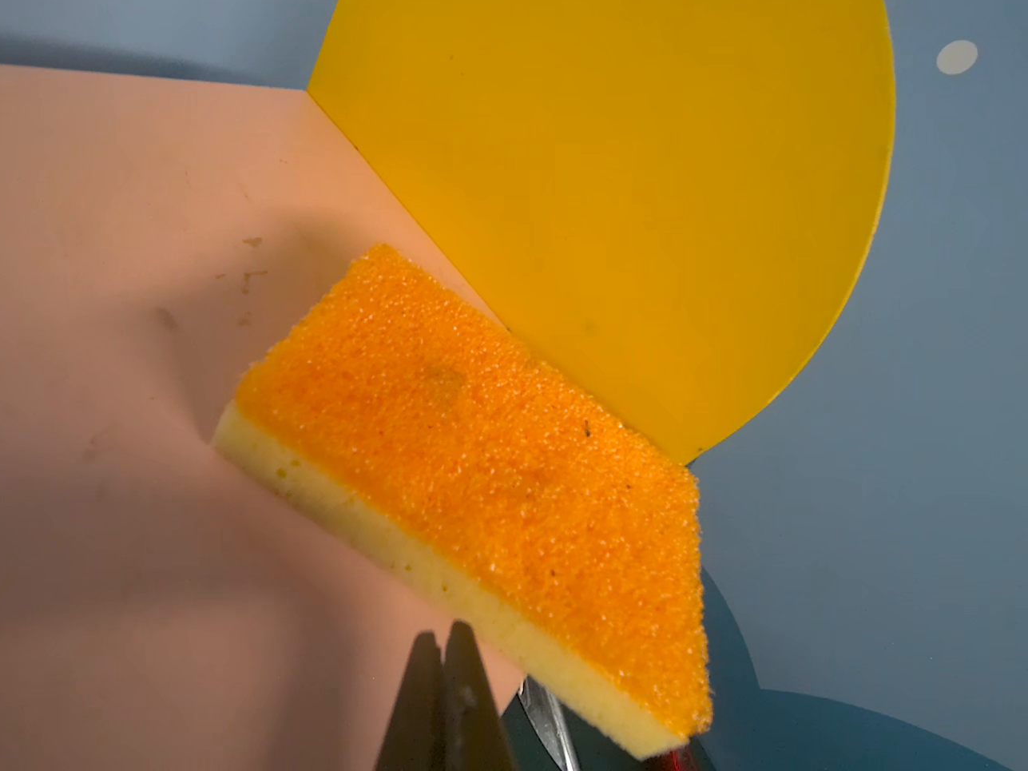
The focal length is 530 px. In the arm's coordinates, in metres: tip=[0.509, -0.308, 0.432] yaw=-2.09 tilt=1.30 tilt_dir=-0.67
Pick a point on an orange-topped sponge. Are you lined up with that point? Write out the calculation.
Orange-topped sponge: at (402, 419)
Where the gripper would land if lowered vertically: (393, 687)
Gap right in the picture ~ -0.010 m
Gap up in the picture ~ 0.043 m
Picture right, in the arm's axes = (cos(yaw), sin(yaw)) = (cos(-2.09), sin(-2.09)) = (-0.496, -0.868)
Picture up, in the arm's axes = (-sin(yaw), cos(yaw)) = (0.868, -0.496)
Move = gap right * picture right + gap up * picture up = -0.010 * (-0.496, -0.868) + 0.043 * (0.868, -0.496) = (0.042, -0.013) m
Target = tip + move = (0.509, -0.308) + (0.042, -0.013) = (0.551, -0.321) m
Distance to move = sqrt(0.042**2 + (-0.013)**2) = 0.044 m
Lined up (within 0.02 m)? 0.044 >= 0.02, so no
